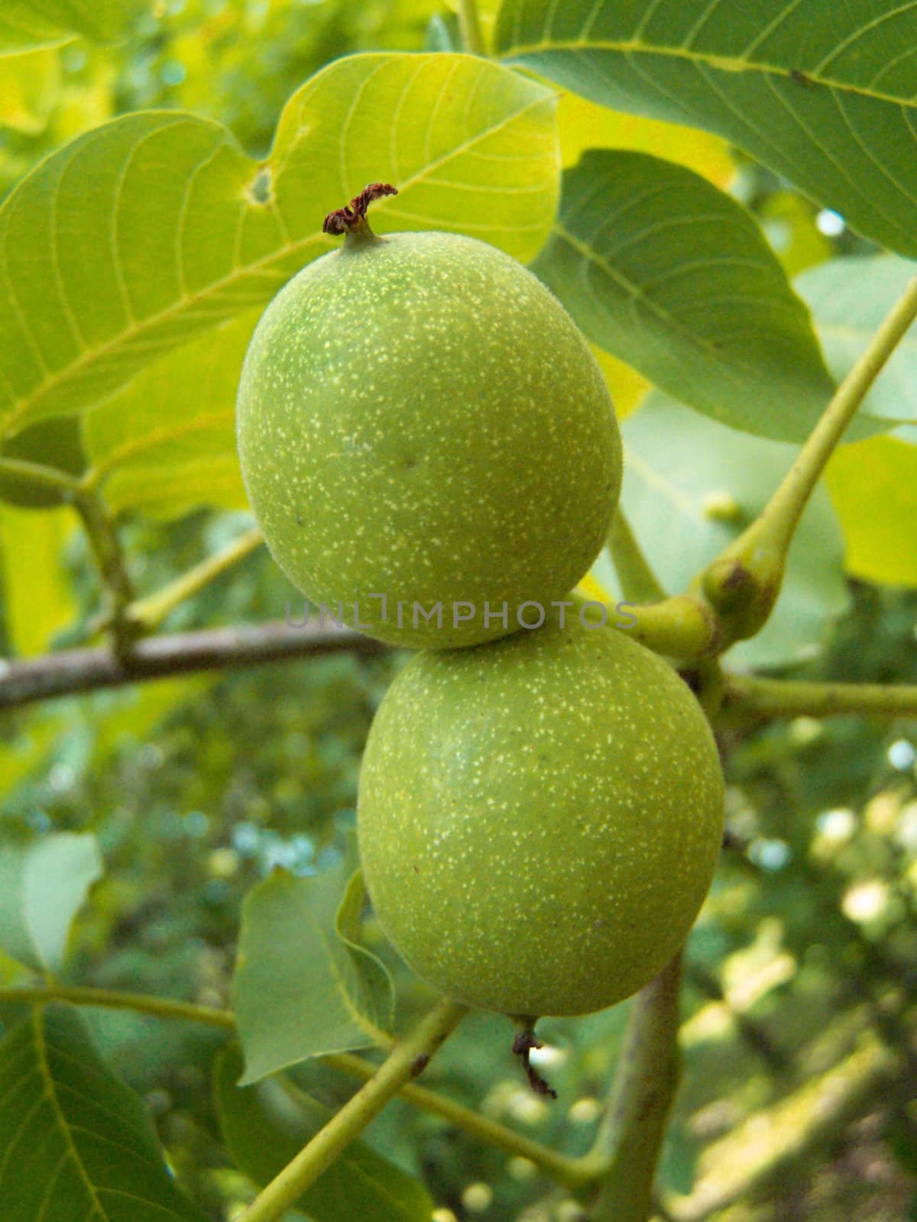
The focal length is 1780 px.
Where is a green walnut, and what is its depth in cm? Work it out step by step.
Pixel: (425, 438)
Endpoints: (344, 211), (498, 635)
Span in the image = √((498 - 344)² + (635 - 211)²) = 451 px
Actual span ≈ 4.9 cm
Depth = focal length × actual span / span in the image = 1780 × 4.9 / 451 = 19.3 cm
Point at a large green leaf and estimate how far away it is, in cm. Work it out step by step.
Pixel: (684, 291)
Endpoints: (566, 174), (816, 421)
Span in the image = √((816 - 566)² + (421 - 174)²) = 351 px
Actual span ≈ 4.9 cm
Depth = focal length × actual span / span in the image = 1780 × 4.9 / 351 = 24.8 cm
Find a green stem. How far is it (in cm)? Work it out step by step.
Pixel: (480, 1126)
Endpoints: (323, 1057), (592, 1179)
Span in the image = √((592 - 323)² + (1179 - 1057)²) = 295 px
Actual span ≈ 3.9 cm
Depth = focal length × actual span / span in the image = 1780 × 3.9 / 295 = 23.5 cm
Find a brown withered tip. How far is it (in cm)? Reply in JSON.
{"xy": [523, 1055], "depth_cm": 20.7}
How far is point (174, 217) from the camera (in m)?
0.224
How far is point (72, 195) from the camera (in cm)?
21.9
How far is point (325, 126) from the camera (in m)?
0.217
